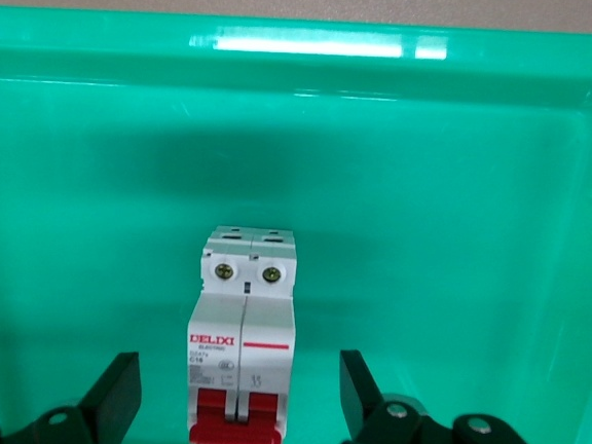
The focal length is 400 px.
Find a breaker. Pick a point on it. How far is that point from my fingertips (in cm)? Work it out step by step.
Where the fingertips would meet: at (239, 363), depth ≈ 16.4 cm
Breaker: at (241, 329), depth ≈ 13.7 cm
Ahead = object depth − fingertip depth = 13.7 − 16.4 = -2.7 cm
Right of the fingertips ≈ 0.2 cm
Down from the fingertips ≈ -2.1 cm
Distance = √(ahead² + right² + down²) = √((-2.7)² + 0.2² + (-2.1)²) = 3.4 cm
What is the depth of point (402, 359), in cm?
20.5
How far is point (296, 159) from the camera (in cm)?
17.8
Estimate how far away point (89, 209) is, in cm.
18.8
